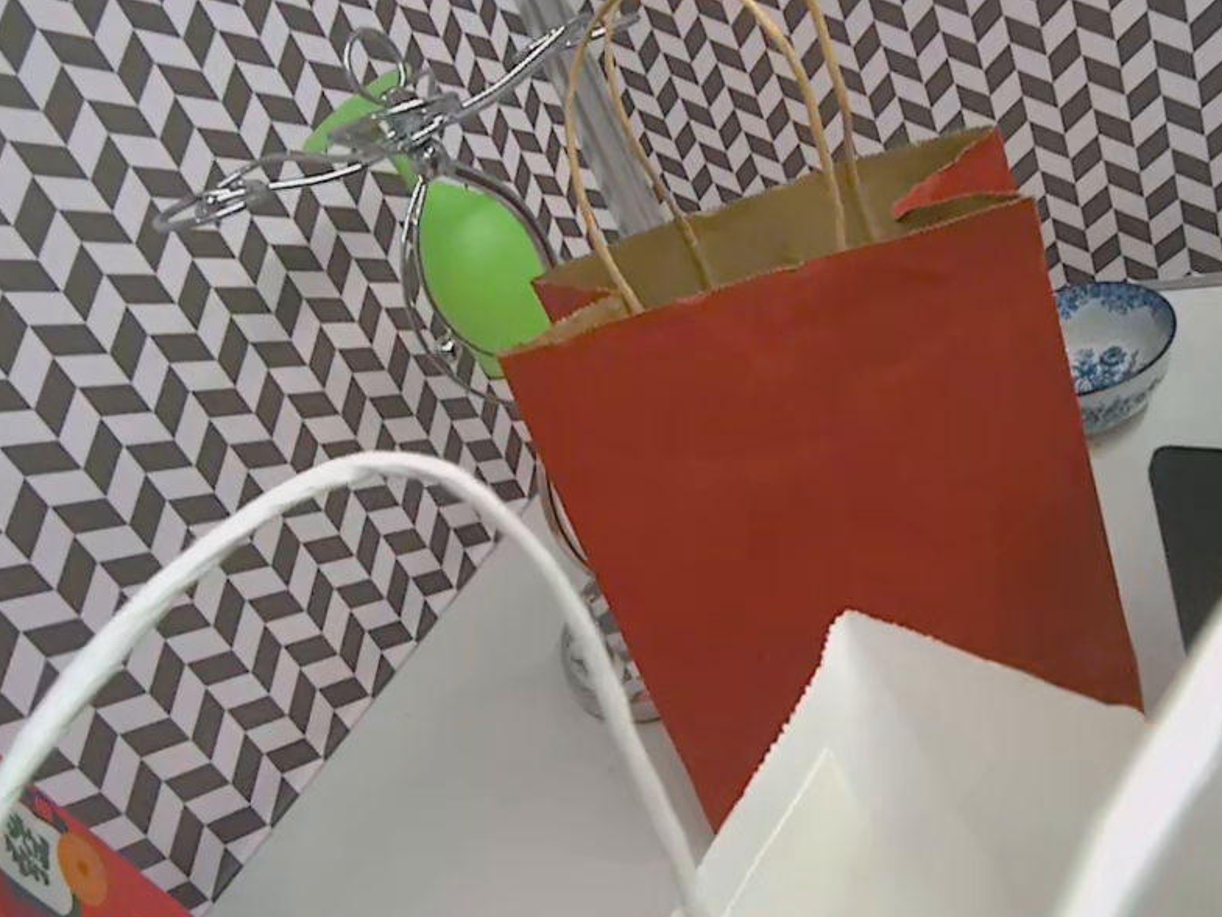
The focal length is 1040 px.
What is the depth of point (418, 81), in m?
0.787
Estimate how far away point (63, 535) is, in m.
0.559
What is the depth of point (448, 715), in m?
0.655
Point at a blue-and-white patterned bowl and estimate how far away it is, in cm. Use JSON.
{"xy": [1118, 320], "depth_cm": 66.5}
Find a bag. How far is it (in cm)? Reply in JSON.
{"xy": [795, 371], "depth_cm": 37.9}
